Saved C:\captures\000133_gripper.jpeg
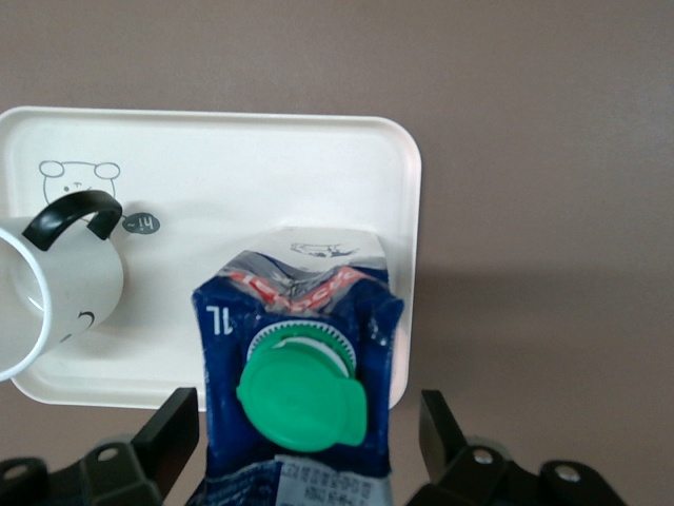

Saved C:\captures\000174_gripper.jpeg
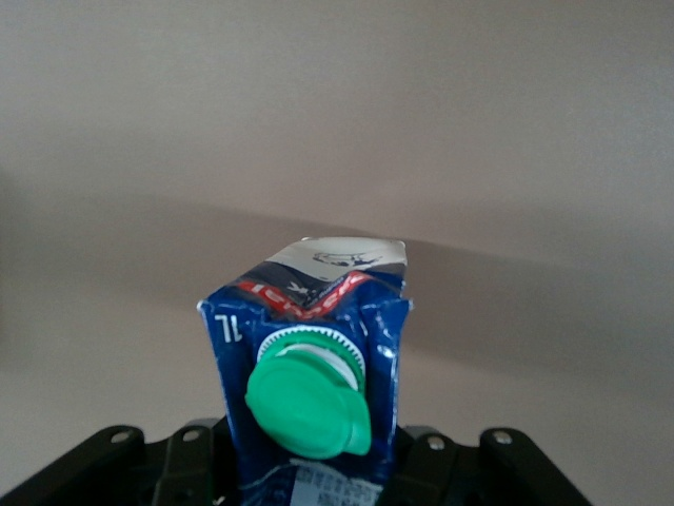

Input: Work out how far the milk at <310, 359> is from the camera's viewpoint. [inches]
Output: 4
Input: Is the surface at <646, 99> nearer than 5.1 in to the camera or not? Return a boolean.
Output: false
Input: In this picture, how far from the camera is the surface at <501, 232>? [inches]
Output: 12
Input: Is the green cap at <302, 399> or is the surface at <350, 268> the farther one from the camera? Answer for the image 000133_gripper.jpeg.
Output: surface at <350, 268>
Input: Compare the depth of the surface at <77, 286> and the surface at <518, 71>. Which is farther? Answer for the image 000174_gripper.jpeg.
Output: surface at <77, 286>
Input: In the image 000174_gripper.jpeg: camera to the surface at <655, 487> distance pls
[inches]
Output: 14
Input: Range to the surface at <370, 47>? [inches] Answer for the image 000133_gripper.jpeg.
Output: 11
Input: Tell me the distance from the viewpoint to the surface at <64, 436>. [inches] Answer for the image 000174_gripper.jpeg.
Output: 17
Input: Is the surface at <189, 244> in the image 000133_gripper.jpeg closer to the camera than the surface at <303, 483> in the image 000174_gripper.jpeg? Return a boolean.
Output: false
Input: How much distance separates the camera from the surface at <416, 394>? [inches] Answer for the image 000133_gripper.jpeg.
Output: 12
